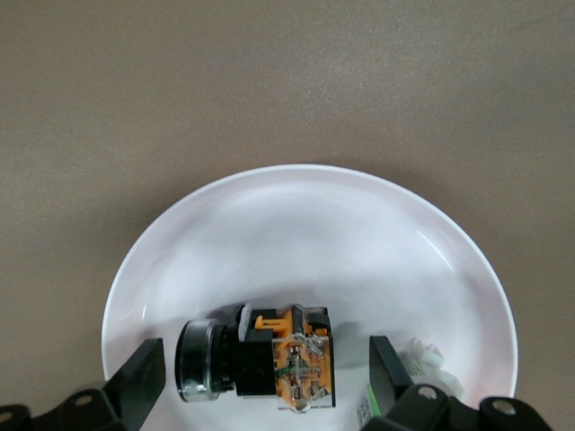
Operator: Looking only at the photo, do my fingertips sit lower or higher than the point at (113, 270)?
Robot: In the photo, the fingertips appear lower than the point at (113, 270).
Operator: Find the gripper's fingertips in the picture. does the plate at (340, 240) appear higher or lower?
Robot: The plate at (340, 240) is higher in the picture.
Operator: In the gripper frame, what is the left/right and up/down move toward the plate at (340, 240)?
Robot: 0.034 m right and 0.050 m up should do it.
